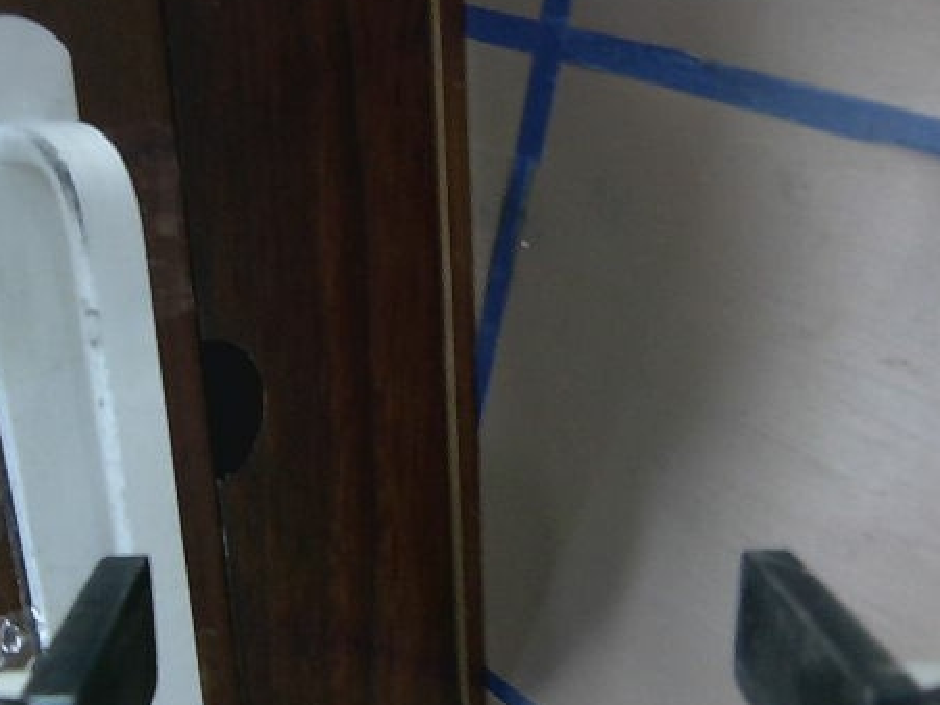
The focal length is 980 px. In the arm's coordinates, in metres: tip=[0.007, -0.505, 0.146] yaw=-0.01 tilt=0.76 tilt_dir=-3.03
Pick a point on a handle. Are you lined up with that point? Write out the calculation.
Handle: at (76, 401)
Spot straight below the gripper: (809, 355)
Error right in the picture ≈ -0.096 m
Error up in the picture ≈ 0.009 m, after correcting for the viewing angle (in raw pixels, the point is below the landing spot)
Picture right, in the arm's axes = (cos(yaw), sin(yaw)) = (cos(-0.01), sin(-0.01)) = (1.000, -0.010)
Picture up, in the arm's axes = (-sin(yaw), cos(yaw)) = (0.010, 1.000)
Move = error right × picture right + error up × picture up = -0.096 × (1.000, -0.010) + 0.009 × (0.010, 1.000) = (-0.096, 0.010) m
New position = tip + move = (0.007, -0.505) + (-0.096, 0.010) = (-0.089, -0.495) m
Length of the move = √((-0.096)² + 0.010²) = 0.097 m
Lined up (within 0.02 m)? 0.097 ≥ 0.02, so no
